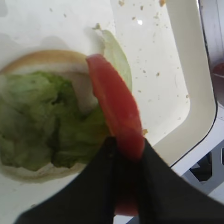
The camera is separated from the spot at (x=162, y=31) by 17.7 centimetres.
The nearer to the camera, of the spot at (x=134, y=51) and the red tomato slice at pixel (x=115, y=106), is the red tomato slice at pixel (x=115, y=106).
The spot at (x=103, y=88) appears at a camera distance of 10.7 centimetres.
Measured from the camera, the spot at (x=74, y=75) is 13.8 centimetres away.
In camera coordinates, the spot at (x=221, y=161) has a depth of 39.8 centimetres.
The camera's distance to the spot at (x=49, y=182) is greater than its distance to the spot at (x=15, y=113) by 6.2 centimetres.
